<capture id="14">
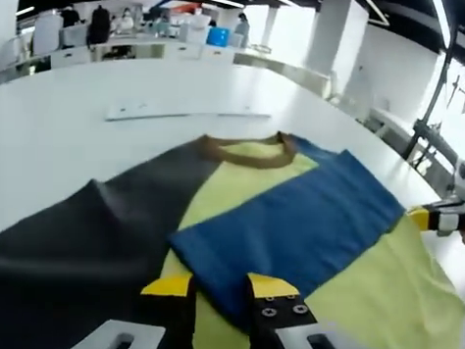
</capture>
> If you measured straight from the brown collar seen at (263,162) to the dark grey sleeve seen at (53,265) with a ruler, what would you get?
22.6 cm
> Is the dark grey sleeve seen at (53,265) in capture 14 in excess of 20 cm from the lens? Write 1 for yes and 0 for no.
0
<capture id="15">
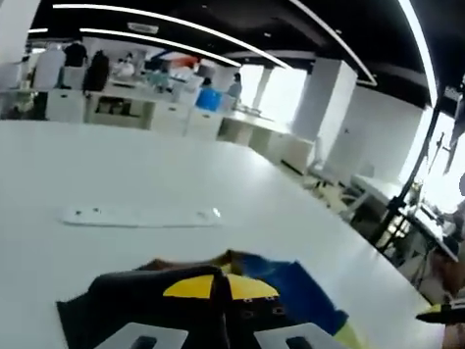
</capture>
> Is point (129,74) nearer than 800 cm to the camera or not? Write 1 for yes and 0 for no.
1
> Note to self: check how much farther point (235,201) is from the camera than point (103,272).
29.1 cm
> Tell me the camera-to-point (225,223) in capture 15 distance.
39.3 cm
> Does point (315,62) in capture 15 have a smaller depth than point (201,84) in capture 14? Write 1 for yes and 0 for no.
0
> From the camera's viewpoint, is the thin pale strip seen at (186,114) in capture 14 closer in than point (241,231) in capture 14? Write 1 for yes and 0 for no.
0
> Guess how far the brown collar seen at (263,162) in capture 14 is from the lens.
24.0 cm
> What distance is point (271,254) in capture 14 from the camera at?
14.5 cm
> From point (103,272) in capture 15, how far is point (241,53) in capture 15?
655.0 cm
